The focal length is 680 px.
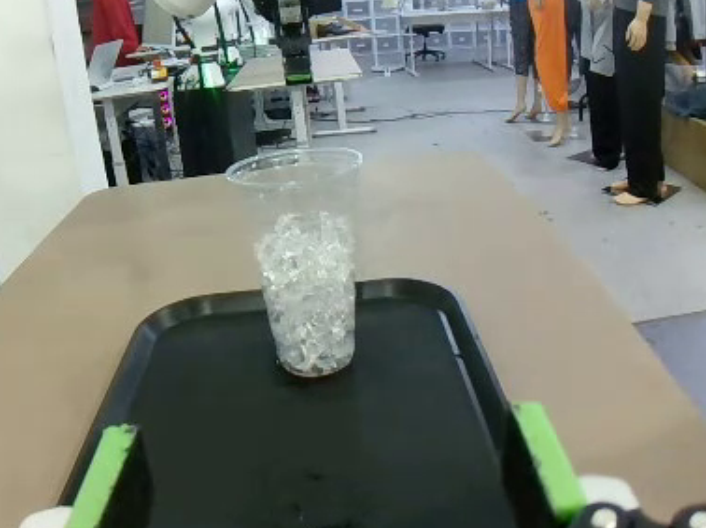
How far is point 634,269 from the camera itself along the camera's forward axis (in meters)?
2.51

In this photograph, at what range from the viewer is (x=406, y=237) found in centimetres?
67.9

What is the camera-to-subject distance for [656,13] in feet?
9.04

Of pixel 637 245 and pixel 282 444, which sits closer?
pixel 282 444

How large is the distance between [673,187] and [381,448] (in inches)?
129.45

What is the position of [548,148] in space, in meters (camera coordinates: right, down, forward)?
(1.232, -0.702, 4.107)

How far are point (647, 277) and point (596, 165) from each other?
1436 mm

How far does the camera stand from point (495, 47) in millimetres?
5840

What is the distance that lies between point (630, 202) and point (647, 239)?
43.6 centimetres

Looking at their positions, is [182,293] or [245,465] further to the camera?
[182,293]

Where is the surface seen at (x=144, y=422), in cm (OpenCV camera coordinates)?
(-13.5, 10.7, 42.8)

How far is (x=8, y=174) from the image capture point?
177.1 cm

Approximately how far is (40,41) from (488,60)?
490.1cm

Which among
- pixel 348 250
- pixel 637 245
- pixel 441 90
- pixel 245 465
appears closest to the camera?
pixel 245 465

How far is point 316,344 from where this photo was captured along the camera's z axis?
45.4cm

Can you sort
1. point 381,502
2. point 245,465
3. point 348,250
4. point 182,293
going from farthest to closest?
point 182,293 → point 348,250 → point 245,465 → point 381,502

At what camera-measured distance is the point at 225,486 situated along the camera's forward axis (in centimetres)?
36.7

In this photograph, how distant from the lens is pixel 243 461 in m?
0.38

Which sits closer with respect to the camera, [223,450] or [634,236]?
[223,450]

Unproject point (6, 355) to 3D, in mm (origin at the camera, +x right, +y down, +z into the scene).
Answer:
(-291, 82, 522)

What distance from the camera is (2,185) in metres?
1.78

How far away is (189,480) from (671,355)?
1.94 m

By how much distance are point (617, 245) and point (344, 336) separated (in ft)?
8.35
